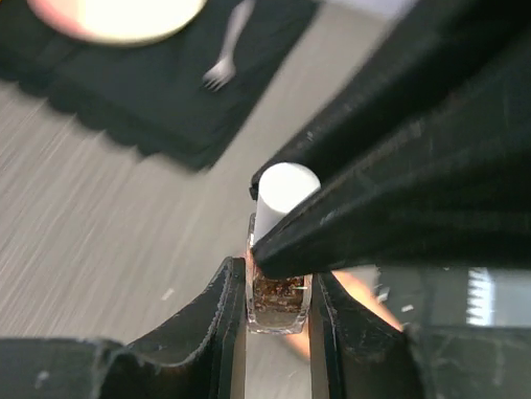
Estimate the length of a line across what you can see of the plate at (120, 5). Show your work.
Actual size ≈ 20.8 cm
Edges: (29, 5), (203, 5)
Apparent size = 203 − 29 = 174 px
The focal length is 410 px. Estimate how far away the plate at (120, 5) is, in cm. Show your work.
Depth = focal length × actual size / apparent size = 410 × 20.8 / 174 = 49.0 cm
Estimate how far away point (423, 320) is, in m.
0.417
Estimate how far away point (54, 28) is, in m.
0.482
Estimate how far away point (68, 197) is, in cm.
40.1
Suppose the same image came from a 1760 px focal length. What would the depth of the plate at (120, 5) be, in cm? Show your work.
Depth = focal length × actual size / apparent size = 1760 × 20.8 / 174 = 210.4 cm
